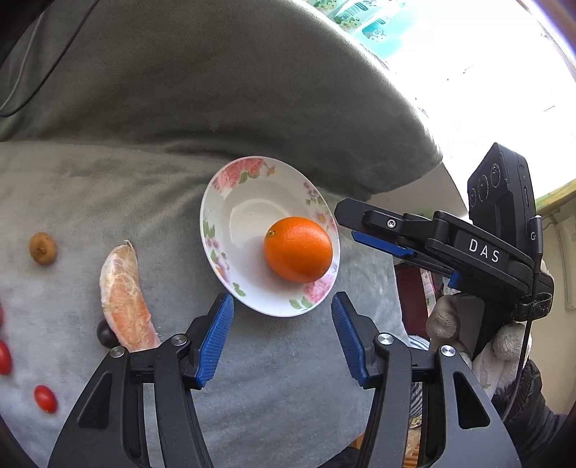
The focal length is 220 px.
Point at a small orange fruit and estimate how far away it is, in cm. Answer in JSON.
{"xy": [297, 244], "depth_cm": 20.3}
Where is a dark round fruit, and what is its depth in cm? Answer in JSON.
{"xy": [107, 337], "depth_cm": 11.7}
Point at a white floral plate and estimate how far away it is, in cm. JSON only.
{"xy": [252, 192], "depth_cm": 25.1}
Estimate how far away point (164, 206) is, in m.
0.192
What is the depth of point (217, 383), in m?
0.169
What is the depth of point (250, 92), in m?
0.187
